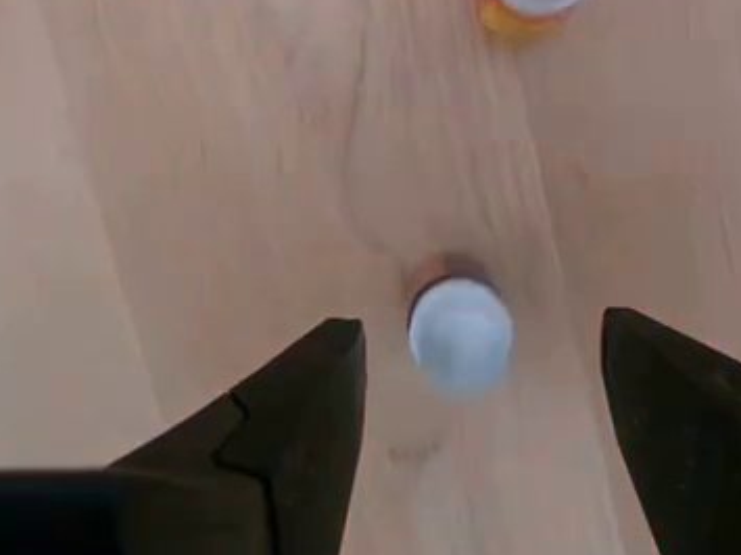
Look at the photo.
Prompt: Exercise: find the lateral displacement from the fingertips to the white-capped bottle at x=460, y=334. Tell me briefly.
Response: 4 millimeters left, more or less.

